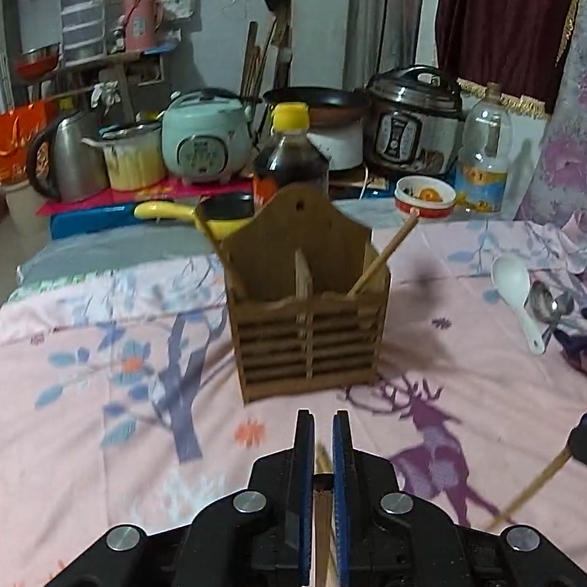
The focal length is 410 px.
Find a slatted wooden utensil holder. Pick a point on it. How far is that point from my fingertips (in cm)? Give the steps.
Where the fingertips would meet: at (322, 426), depth ≈ 13.1 cm
Slatted wooden utensil holder: at (309, 301), depth ≈ 35.2 cm
Forward = object depth − fingertip depth = 35.2 − 13.1 = 22.1 cm
Right of the fingertips ≈ -1.2 cm
Down from the fingertips ≈ -5.1 cm
Straight-line distance = √(forward² + right² + down²) = √(22.1² + (-1.2)² + (-5.1)²) = 22.7 cm
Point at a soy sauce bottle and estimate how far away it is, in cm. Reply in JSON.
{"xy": [289, 156], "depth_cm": 35.4}
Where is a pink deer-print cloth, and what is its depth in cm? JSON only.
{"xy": [90, 400], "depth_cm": 37.9}
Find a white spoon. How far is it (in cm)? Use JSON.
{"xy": [520, 288], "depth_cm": 56.1}
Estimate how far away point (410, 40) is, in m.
1.527
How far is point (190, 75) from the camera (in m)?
1.967
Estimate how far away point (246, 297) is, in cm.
34.2
